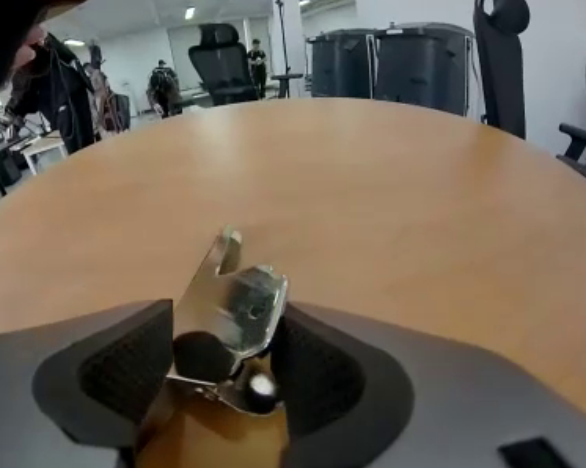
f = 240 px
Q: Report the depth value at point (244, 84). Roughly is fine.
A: roughly 1.5 m
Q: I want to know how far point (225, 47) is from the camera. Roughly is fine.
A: roughly 1.3 m
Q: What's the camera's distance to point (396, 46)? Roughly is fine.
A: roughly 1.3 m
